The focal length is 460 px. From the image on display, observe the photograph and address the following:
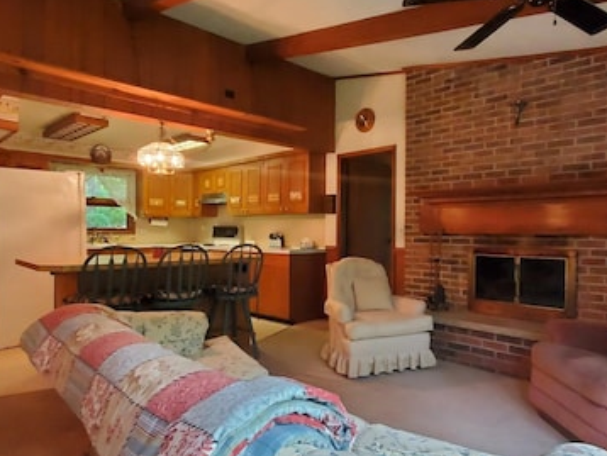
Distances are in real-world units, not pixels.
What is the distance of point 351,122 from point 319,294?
2156 millimetres

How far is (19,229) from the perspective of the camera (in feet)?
14.8

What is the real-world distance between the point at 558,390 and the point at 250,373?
1.82 meters

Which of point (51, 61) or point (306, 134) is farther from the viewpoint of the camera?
point (306, 134)

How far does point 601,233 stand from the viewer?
3377mm

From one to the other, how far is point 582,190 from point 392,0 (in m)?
1.98

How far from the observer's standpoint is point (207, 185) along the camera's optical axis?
7353 mm

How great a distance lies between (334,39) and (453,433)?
9.64 ft

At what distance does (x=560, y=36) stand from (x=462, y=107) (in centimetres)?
106

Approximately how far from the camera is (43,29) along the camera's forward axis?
9.68 feet

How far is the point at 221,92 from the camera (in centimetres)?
397

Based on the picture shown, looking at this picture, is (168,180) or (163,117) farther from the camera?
(168,180)

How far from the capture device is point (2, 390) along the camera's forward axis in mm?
3288

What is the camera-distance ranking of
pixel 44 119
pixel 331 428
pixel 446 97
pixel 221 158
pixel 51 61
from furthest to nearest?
pixel 221 158, pixel 44 119, pixel 446 97, pixel 51 61, pixel 331 428

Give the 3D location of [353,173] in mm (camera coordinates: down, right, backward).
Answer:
(-671, 626, -5690)

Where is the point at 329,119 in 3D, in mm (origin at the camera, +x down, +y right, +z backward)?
(-1231, 303, -5220)

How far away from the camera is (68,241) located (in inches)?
189

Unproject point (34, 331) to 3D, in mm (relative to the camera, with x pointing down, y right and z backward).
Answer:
(473, -1224, -2080)

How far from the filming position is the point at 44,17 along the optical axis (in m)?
2.95

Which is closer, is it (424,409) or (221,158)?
(424,409)

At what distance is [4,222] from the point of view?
4.41 m

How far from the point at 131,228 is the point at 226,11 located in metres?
4.76

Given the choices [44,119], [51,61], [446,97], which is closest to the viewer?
[51,61]
